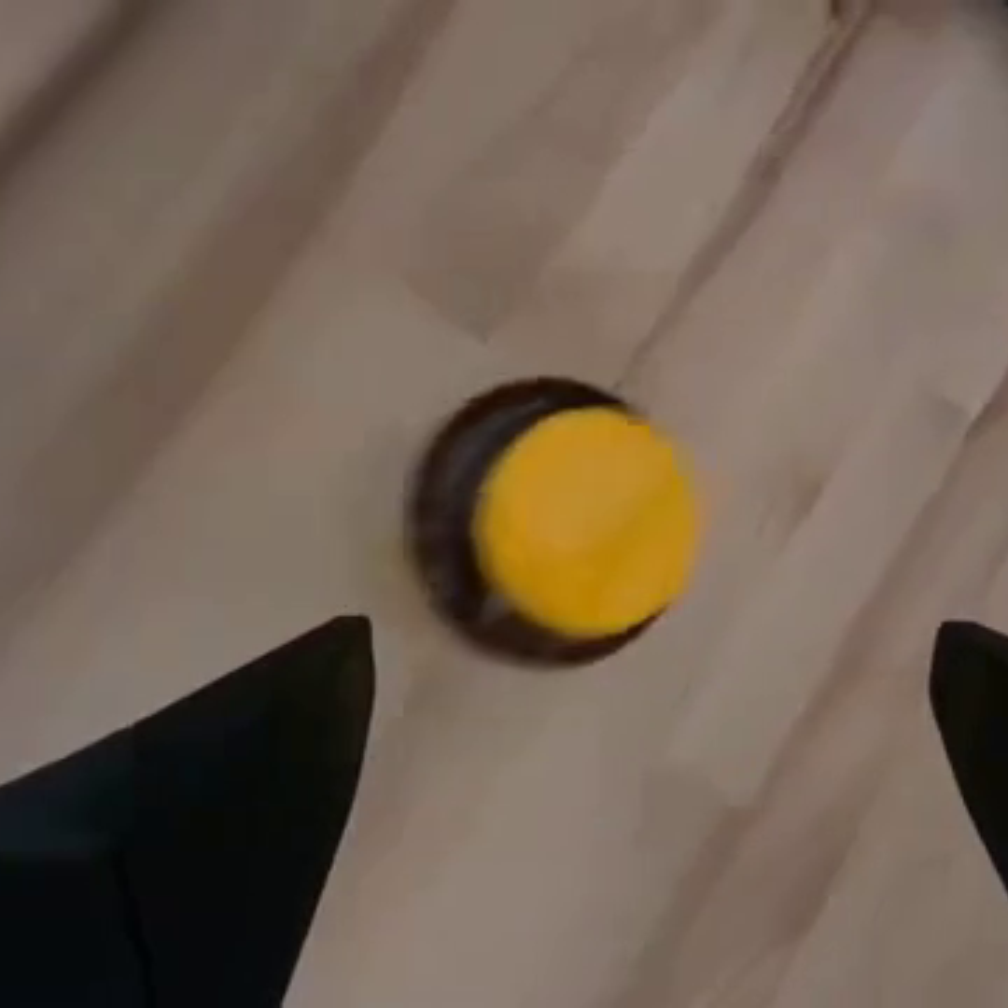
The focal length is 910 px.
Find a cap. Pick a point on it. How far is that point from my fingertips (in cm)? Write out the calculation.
Where the fingertips would meet: pixel (672, 671), depth ≈ 11.0 cm
Cap: pixel (578, 525), depth ≈ 18.3 cm
Ahead = object depth - fingertip depth = 18.3 - 11.0 = 7.3 cm
Right of the fingertips ≈ -1.2 cm
Down from the fingertips ≈ -1.7 cm
Total distance = √(ahead² + right² + down²) = √(7.3² + (-1.2)² + (-1.7)²) = 7.6 cm
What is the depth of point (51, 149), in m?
0.275
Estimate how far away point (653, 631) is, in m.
0.334
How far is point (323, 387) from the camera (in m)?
0.299
